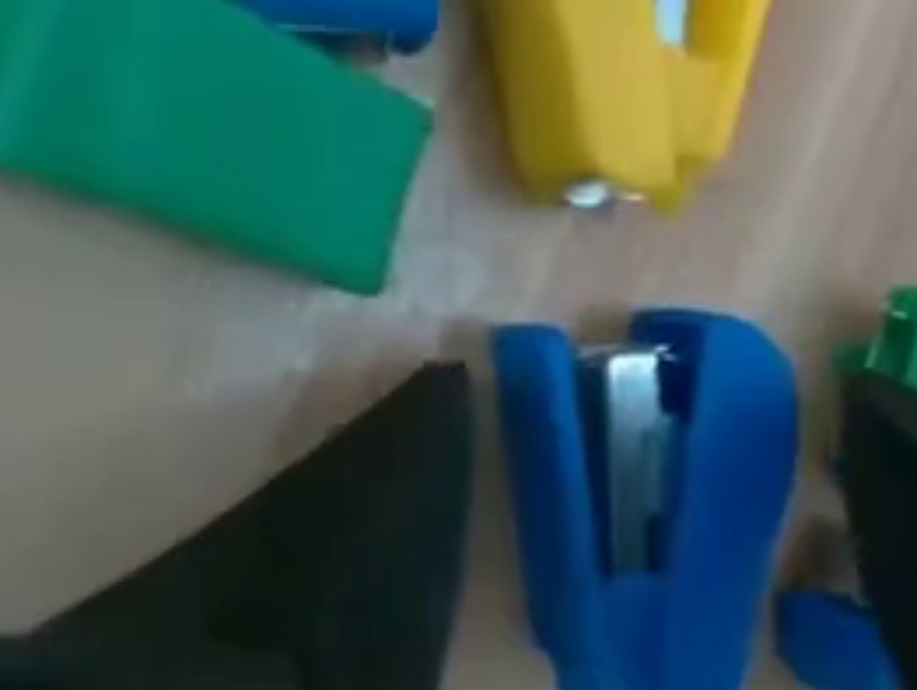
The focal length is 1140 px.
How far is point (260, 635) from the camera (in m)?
0.06
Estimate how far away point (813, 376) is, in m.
0.13
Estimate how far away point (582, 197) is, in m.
0.12
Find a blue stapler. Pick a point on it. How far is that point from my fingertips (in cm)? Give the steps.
Where the fingertips would meet: at (662, 411), depth: about 10.9 cm
Blue stapler: at (645, 422), depth: about 10.4 cm
Forward = object depth - fingertip depth = 10.4 - 10.9 = -0.5 cm
Right of the fingertips: about -0.2 cm
Down from the fingertips: about 0.0 cm
Straight-line distance = sqrt(forward^2 + right^2 + down^2) = sqrt((-0.5)^2 + (-0.2)^2 + 0.0^2) = 0.5 cm
